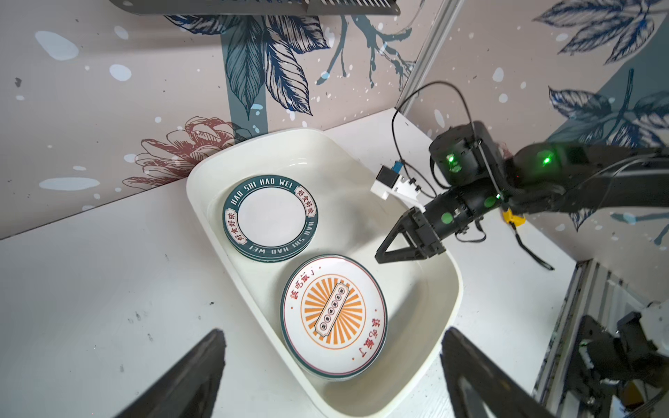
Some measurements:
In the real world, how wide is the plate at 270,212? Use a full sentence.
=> The span of the plate at 270,212 from edge to edge is 17.8cm.
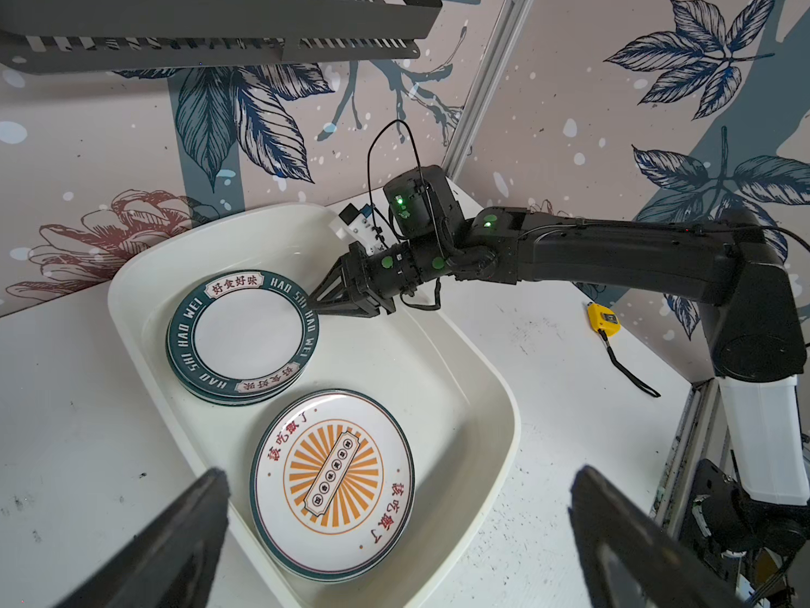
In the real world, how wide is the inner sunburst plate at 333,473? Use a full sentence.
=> The span of the inner sunburst plate at 333,473 from edge to edge is 17.9cm.
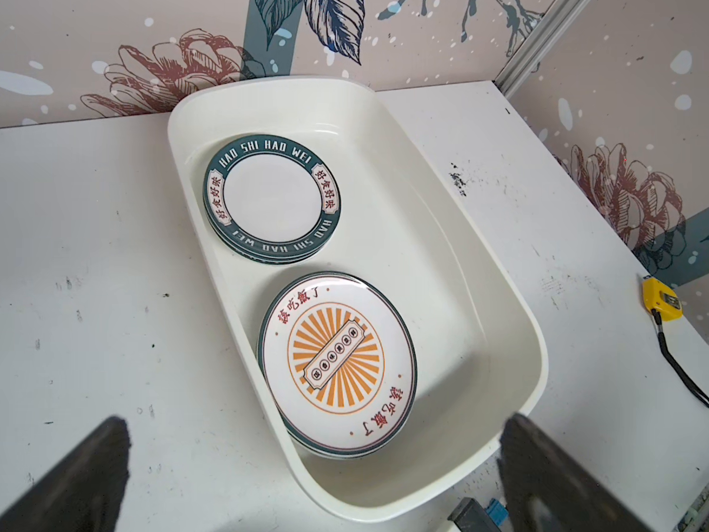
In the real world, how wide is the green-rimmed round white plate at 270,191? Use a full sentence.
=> The span of the green-rimmed round white plate at 270,191 from edge to edge is 18.0cm.
